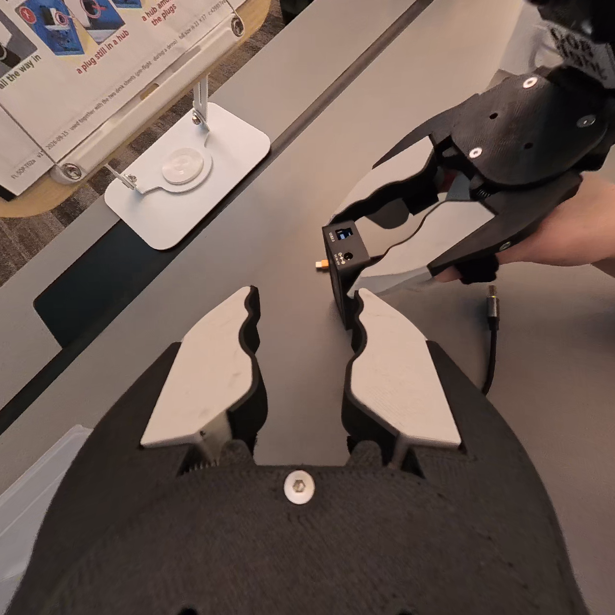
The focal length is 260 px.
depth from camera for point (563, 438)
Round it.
About 9 inches from the camera.
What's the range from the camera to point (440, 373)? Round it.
Roughly 3 inches from the viewpoint.
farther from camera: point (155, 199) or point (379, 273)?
Point (155, 199) is further away.
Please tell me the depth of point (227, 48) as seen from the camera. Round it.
9 inches from the camera.
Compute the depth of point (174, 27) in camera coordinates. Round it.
It's roughly 8 inches from the lens.
